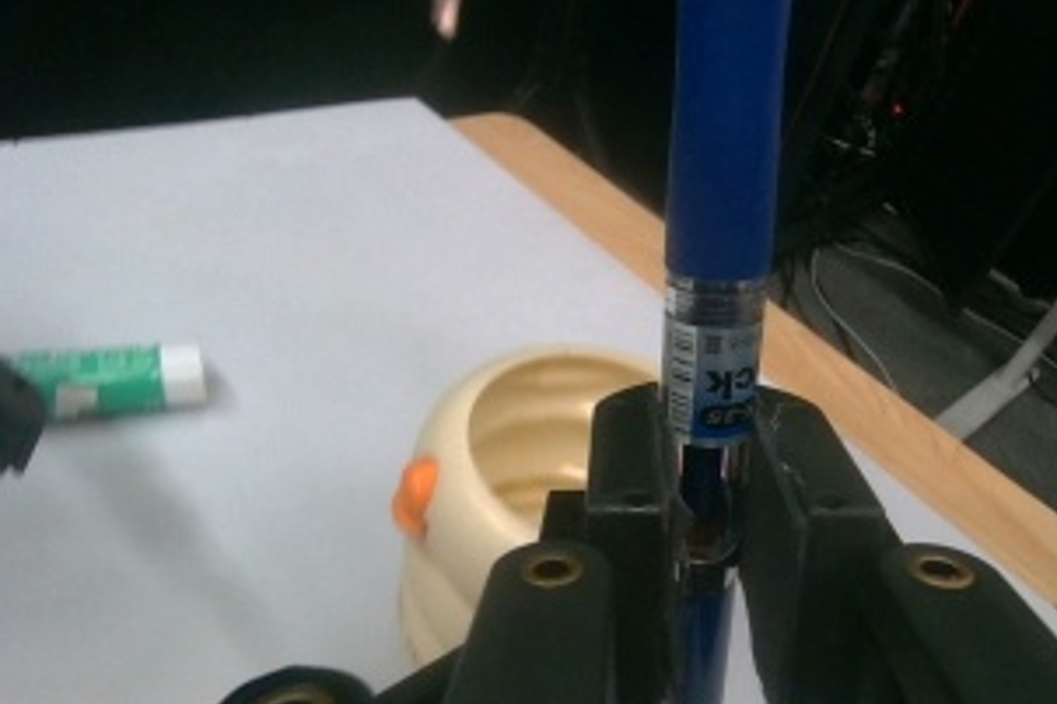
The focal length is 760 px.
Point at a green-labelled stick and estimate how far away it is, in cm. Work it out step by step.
Pixel: (110, 376)
Edge pixels: (110, 347), (114, 416)
Size in pixels = √((114 - 110)² + (416 - 347)²) = 69 px
Real size ≈ 2.7 cm
Depth = focal length × real size / size in pixels = 760 × 2.7 / 69 = 29.7 cm
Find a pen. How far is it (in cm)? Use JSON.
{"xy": [729, 134], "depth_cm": 6.8}
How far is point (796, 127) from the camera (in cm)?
144.7
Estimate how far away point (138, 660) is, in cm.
23.7
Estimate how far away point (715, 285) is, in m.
0.073
